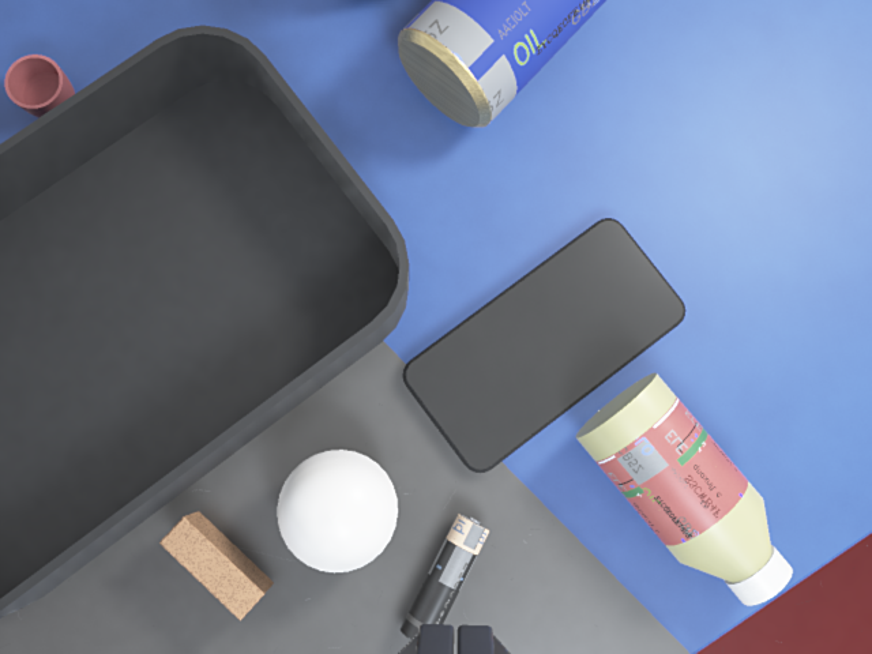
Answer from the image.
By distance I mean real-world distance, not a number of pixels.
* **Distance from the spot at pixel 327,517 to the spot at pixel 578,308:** 17.3 centimetres
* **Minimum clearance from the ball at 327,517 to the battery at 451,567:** 2.9 centimetres
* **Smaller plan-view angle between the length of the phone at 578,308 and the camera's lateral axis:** 37°
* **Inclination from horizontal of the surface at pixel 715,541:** 24°
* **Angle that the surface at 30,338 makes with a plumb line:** 90°
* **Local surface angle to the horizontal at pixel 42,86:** 0°
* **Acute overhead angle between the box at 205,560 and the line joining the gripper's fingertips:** 41°
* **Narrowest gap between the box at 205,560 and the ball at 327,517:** 2.3 centimetres
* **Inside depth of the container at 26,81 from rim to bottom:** 1.5 centimetres
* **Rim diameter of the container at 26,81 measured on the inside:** 2.7 centimetres
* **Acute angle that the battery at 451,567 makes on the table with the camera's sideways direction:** 62°
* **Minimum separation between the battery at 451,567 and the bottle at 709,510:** 6.5 centimetres
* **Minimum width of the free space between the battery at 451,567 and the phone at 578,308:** 2.3 centimetres
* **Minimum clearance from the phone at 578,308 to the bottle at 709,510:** 1.0 centimetres
